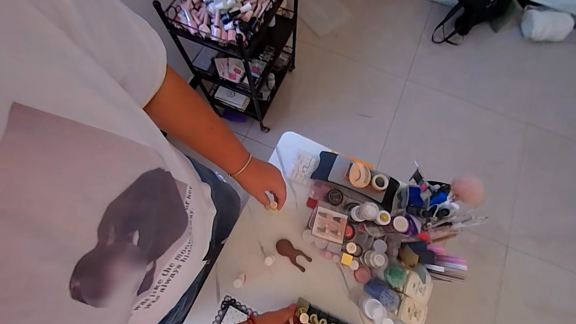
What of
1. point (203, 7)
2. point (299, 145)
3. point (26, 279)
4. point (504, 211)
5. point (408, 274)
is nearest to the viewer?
point (26, 279)

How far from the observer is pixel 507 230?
5.176 ft

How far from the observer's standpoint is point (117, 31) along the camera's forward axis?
27.7 centimetres

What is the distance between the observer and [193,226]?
373 millimetres

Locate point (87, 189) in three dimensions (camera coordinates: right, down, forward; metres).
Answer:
(-0.158, 0.021, 0.195)

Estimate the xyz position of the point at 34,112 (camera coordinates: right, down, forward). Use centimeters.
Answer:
(-17.8, -3.5, 17.3)

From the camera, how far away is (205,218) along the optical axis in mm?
438

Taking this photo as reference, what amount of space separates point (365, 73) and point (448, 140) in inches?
27.59

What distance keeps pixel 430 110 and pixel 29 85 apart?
73.07 inches

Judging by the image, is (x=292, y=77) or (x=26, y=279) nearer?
(x=26, y=279)

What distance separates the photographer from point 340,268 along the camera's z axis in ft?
1.97

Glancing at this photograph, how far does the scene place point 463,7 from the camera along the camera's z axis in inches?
61.28

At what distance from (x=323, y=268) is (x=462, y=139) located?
4.968ft

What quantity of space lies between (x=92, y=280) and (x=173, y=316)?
1.313 ft

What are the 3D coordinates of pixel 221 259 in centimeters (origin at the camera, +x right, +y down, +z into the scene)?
(-16.1, 23.6, 60.0)

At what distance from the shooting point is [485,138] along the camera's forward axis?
1.59 m

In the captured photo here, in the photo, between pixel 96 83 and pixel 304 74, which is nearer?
pixel 96 83

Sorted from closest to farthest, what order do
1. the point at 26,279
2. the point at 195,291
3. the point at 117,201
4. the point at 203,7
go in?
the point at 26,279, the point at 117,201, the point at 195,291, the point at 203,7

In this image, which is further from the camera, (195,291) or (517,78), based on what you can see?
(517,78)

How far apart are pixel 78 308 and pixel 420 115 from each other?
1.82 metres

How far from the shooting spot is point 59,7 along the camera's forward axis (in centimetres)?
19.2

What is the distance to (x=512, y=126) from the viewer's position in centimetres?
155.9

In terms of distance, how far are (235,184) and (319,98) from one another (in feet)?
3.26
